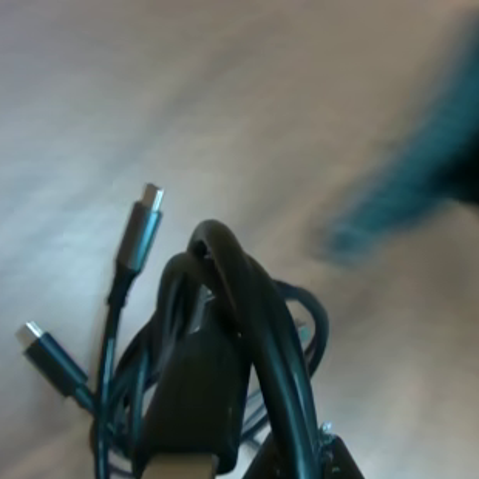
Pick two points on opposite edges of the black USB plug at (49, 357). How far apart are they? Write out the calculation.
Actual span ≈ 5.9 cm
Edge pixels: (22, 328), (93, 406)
Span in the image = √((93 − 22)² + (406 − 328)²) = 105 px
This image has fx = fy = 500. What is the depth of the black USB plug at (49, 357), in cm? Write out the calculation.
Distance from the camera = focal length × actual span ÷ span in the image = 500 × 5.9 ÷ 105 = 28.1 cm
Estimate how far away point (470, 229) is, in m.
0.424
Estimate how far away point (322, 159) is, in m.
0.375
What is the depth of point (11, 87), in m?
0.297
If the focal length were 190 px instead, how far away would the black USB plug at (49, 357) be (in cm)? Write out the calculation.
Distance from the camera = focal length × actual span ÷ span in the image = 190 × 5.9 ÷ 105 = 10.7 cm
